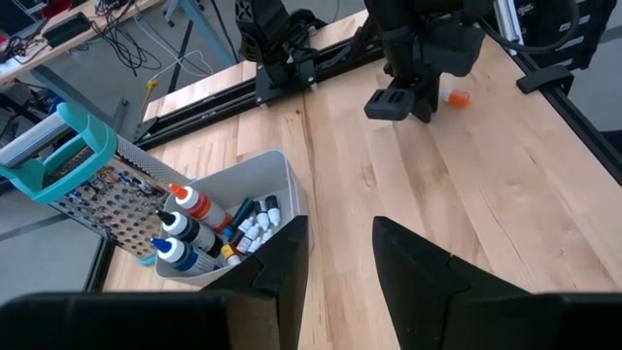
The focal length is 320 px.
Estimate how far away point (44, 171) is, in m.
0.41
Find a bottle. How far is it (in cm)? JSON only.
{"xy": [182, 227], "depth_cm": 40.3}
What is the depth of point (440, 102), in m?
0.47
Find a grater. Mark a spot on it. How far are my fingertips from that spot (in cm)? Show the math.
Where the fingertips would meet: pixel (342, 233), depth ≈ 11.0 cm
Grater: pixel (100, 179), depth ≈ 40.1 cm
Ahead = object depth − fingertip depth = 40.1 − 11.0 = 29.1 cm
Right of the fingertips ≈ -28.4 cm
Down from the fingertips ≈ -1.7 cm
Total distance = √(ahead² + right² + down²) = √(29.1² + (-28.4)² + (-1.7)²) = 40.7 cm
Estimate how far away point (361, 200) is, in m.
0.43
